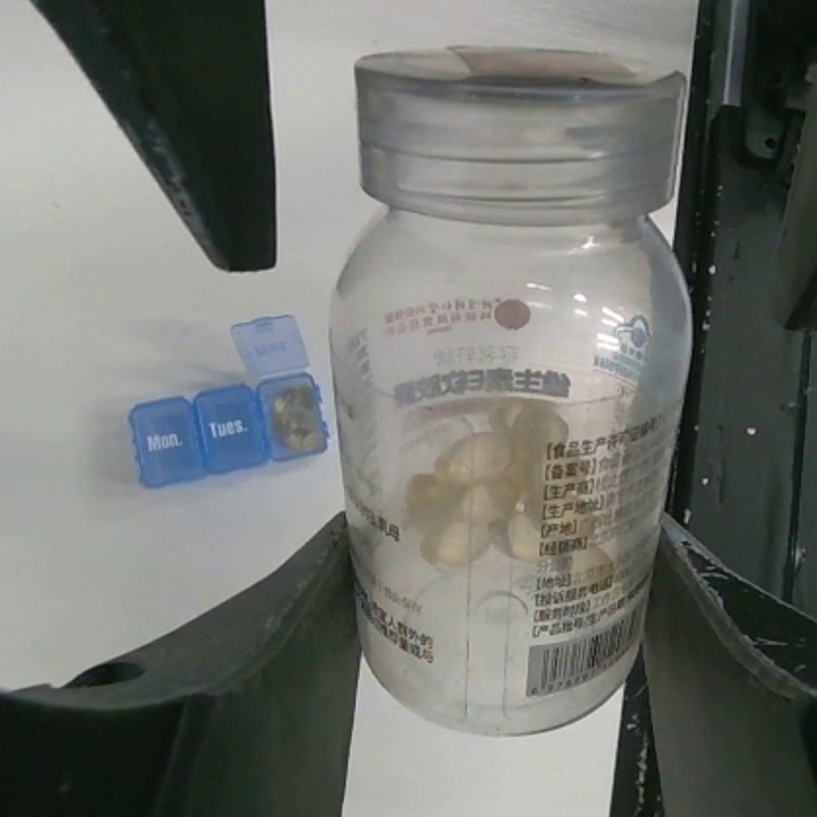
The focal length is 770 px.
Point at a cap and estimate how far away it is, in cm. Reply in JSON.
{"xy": [475, 133], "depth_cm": 8.1}
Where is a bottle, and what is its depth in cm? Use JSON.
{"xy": [509, 315], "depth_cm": 9.1}
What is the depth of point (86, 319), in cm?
36.9
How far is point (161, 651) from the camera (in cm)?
8.5
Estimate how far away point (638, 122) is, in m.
0.09
